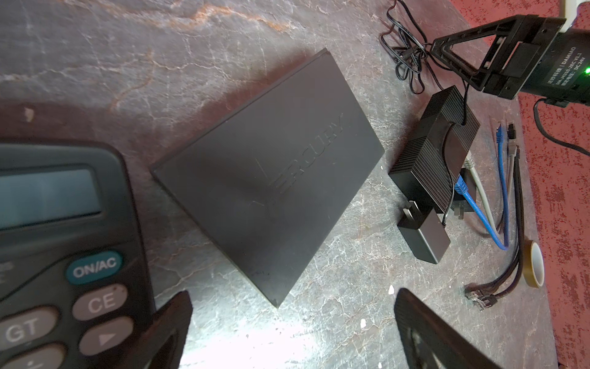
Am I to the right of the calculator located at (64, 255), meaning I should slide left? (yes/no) yes
